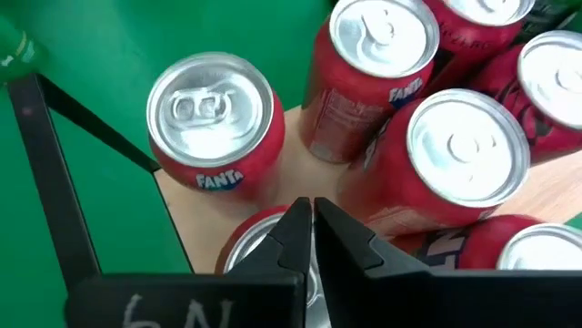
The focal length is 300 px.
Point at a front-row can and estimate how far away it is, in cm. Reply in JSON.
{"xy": [211, 115], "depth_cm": 12.7}
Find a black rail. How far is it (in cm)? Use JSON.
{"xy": [50, 173], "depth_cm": 10.3}
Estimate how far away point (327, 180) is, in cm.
24.6
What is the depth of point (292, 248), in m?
0.07
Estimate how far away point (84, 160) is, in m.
0.28
